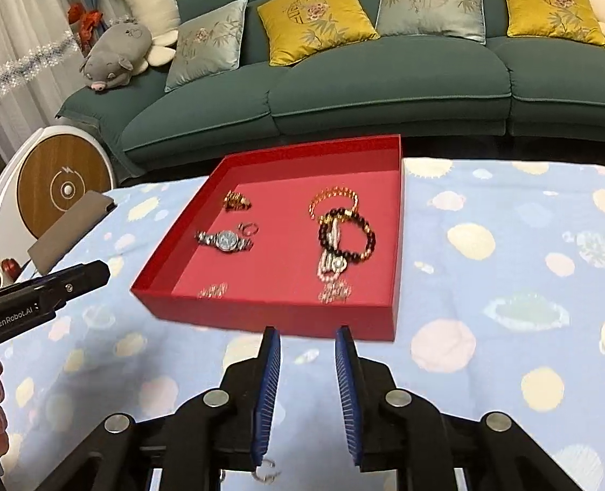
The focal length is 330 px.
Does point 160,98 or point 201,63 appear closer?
point 201,63

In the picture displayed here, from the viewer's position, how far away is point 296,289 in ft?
0.986

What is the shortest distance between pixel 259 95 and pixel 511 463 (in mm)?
1055

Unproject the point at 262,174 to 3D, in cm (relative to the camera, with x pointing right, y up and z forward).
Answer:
(-5.5, 9.9, 44.9)

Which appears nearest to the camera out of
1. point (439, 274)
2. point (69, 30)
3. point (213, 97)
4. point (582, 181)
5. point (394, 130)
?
point (439, 274)

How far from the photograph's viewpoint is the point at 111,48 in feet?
3.465

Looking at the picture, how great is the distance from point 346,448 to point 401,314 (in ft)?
0.372

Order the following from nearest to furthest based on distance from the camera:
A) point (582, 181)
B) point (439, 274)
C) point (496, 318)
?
point (496, 318), point (439, 274), point (582, 181)

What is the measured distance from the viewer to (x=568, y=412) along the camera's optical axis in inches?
5.79

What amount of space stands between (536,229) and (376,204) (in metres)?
0.176

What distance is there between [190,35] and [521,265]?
156.8cm

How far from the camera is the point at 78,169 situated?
106.7cm

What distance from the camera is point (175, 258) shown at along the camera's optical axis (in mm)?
350

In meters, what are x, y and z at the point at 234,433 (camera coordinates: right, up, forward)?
(-0.016, -0.045, 0.069)

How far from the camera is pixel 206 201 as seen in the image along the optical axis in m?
0.403

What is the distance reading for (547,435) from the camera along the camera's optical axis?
0.470ft

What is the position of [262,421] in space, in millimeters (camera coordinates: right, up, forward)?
(-11, -45, 77)

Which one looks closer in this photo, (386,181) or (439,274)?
(439,274)

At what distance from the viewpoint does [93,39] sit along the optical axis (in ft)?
4.168

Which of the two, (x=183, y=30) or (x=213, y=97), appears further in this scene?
(x=183, y=30)

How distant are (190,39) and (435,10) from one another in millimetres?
1047

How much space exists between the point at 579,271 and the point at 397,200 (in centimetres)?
20.8

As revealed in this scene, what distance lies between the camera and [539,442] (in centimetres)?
14.3
